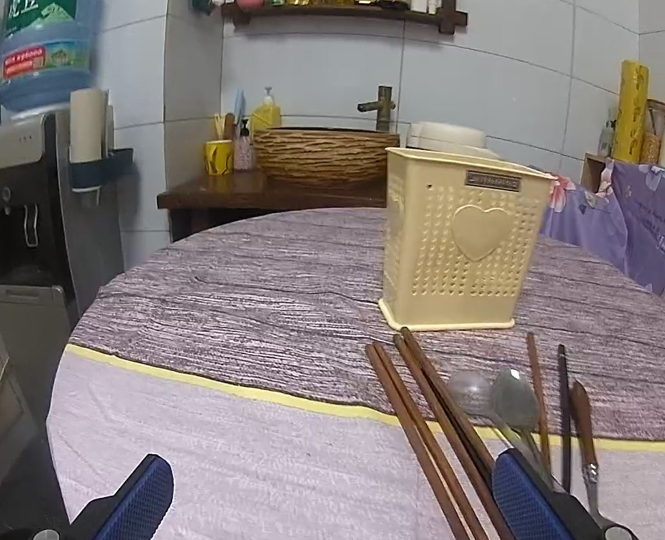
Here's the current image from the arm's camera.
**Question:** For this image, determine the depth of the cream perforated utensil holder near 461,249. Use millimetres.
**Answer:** Depth: 326 mm.

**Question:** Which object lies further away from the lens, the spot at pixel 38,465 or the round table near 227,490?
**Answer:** The spot at pixel 38,465 is the farther one.

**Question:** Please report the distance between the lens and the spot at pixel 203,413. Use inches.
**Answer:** 9.5 in or so.

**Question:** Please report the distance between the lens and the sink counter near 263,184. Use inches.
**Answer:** Looks like 39.1 in.

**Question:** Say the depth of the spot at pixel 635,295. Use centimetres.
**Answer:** Approximately 47.5 cm.

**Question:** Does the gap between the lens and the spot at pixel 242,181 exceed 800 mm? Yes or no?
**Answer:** yes

